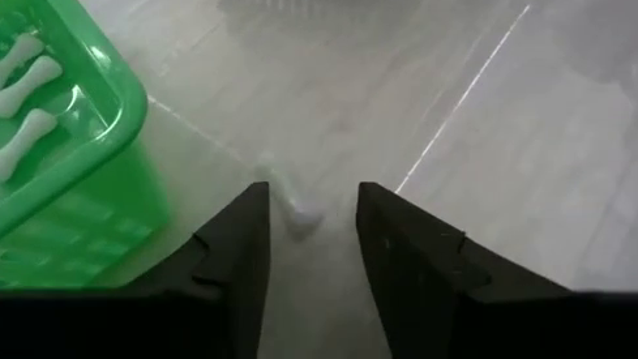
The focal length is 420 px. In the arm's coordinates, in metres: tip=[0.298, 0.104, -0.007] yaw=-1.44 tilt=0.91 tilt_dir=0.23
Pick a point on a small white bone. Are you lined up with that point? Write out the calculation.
Small white bone: at (300, 213)
Where the gripper would land if lowered straight down: (317, 206)
Gap right in the image ≈ -0.005 m
Gap up in the image ≈ -0.001 m
Image right, in the arm's axes = (cos(yaw), sin(yaw)) = (cos(-1.44), sin(-1.44)) = (0.130, -0.991)
Image up, in the arm's axes = (-sin(yaw), cos(yaw)) = (0.991, 0.130)
Move = gap right × image right + gap up × image up = -0.005 × (0.130, -0.991) + (-0.001) × (0.991, 0.130) = (-0.002, 0.005) m
Target = tip + move = (0.298, 0.104) + (-0.002, 0.005) = (0.296, 0.109) m
Distance to move = √((-0.002)² + 0.005²) = 0.005 m
Lined up (within 0.02 m)? 0.005 < 0.02, so yes
